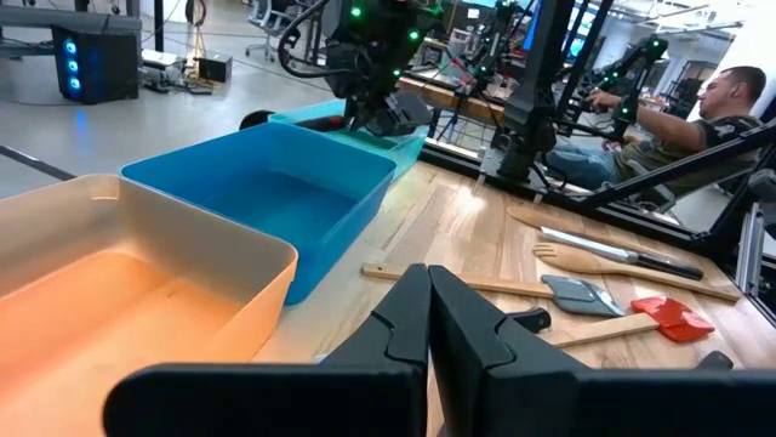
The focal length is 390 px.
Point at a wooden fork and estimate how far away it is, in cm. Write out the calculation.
Pixel: (570, 259)
Edges: (532, 249), (736, 300)
Apparent size = sqrt((736 - 532)^2 + (300 - 249)^2) = 210 px
Physical size: about 29.1 cm
Depth = focal length * physical size / apparent size = 390 * 29.1 / 210 = 54.0 cm
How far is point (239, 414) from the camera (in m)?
0.036
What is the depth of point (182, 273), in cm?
31.4
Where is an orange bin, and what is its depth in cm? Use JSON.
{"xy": [143, 284], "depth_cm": 30.7}
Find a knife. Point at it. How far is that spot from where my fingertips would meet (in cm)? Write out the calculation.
Where the fingertips would meet: pixel (427, 291), depth: about 11.0 cm
Knife: pixel (645, 260), depth: about 57.6 cm
Forward = object depth - fingertip depth = 57.6 - 11.0 = 46.6 cm
Right of the fingertips: about 36.6 cm
Down from the fingertips: about 3.7 cm
Straight-line distance = sqrt(forward^2 + right^2 + down^2) = sqrt(46.6^2 + 36.6^2 + 3.7^2) = 59.4 cm
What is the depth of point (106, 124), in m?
2.653
